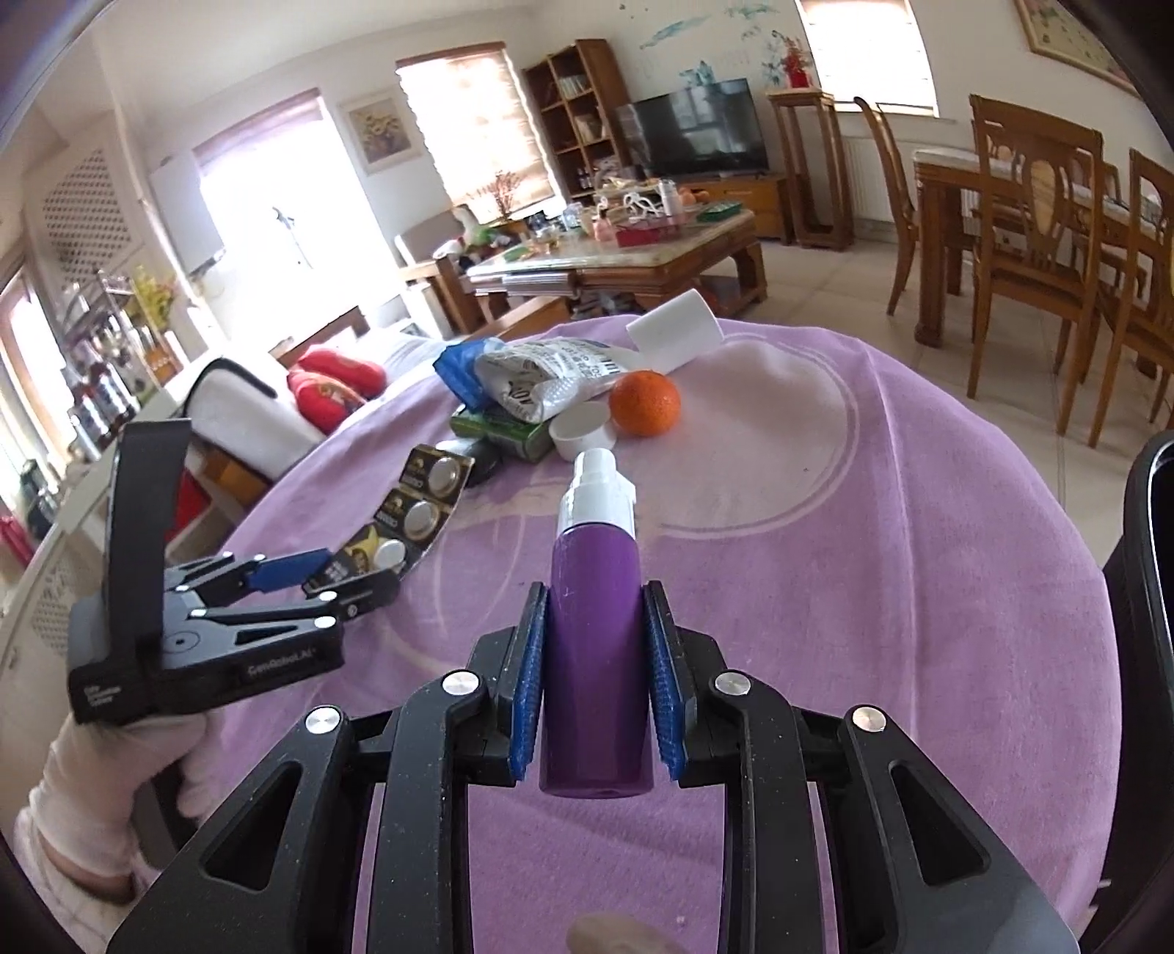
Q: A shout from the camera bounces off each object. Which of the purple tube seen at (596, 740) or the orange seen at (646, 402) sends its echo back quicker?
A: the purple tube
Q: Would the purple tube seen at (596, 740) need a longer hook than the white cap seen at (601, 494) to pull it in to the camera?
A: no
